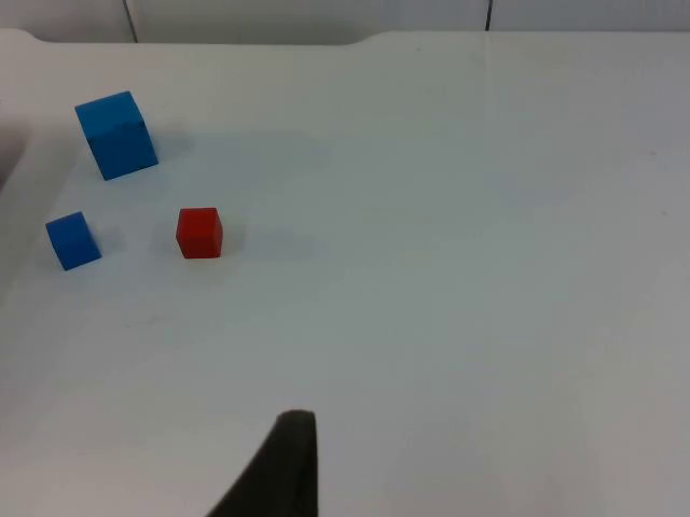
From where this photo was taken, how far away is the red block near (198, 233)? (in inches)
20.0 in.
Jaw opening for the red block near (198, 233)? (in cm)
3.7 cm, roughly.
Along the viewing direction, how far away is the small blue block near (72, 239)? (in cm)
About 50.6 cm.
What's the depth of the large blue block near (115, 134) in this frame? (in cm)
Around 56.1 cm.
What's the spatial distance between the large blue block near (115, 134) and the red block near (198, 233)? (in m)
It comes to 0.131 m.
